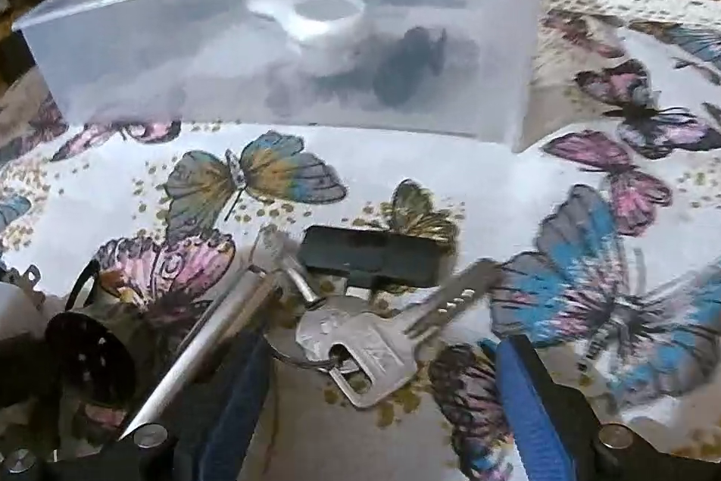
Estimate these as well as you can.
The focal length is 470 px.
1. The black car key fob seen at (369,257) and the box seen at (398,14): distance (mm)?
~86 mm.
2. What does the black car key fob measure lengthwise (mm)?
~45 mm.
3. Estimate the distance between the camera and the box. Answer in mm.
~153 mm.
